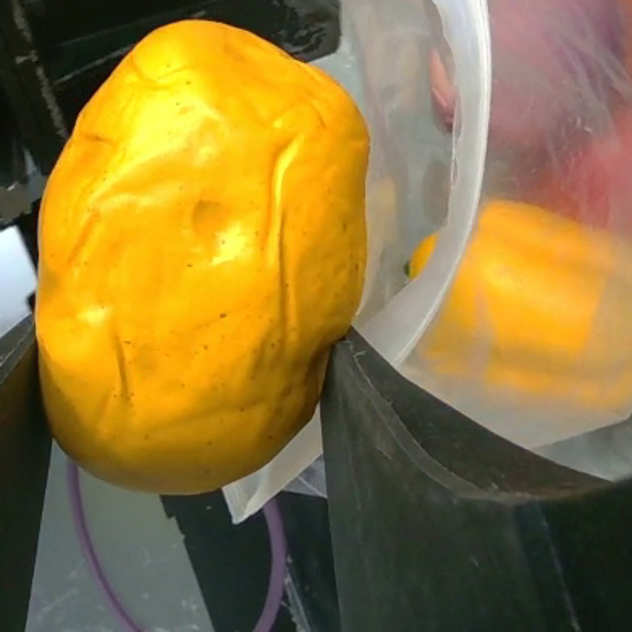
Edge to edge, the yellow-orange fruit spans 6 cm.
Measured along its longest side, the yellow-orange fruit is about 8 cm.
